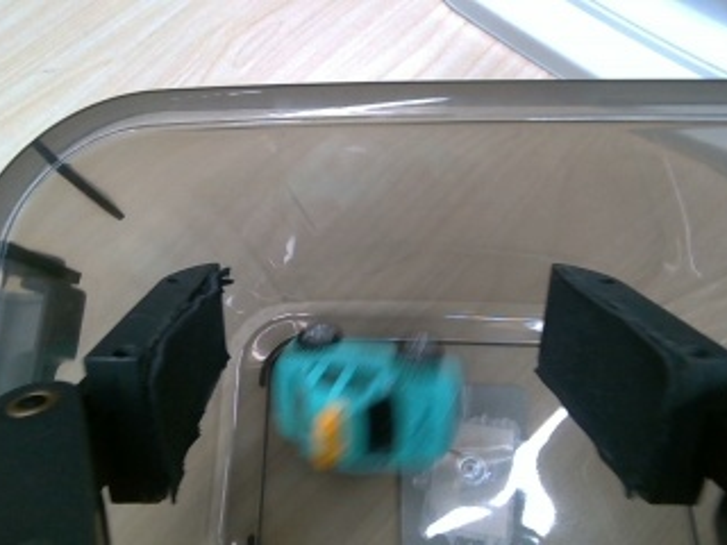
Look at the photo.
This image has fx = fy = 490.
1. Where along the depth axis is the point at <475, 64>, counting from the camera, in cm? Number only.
25.4
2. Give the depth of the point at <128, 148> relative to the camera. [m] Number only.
0.100
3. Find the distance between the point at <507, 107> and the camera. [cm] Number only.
10.0
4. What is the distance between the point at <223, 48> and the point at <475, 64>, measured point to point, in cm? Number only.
13.3
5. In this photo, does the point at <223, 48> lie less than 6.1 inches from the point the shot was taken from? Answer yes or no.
no
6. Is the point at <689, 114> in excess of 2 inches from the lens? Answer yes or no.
yes
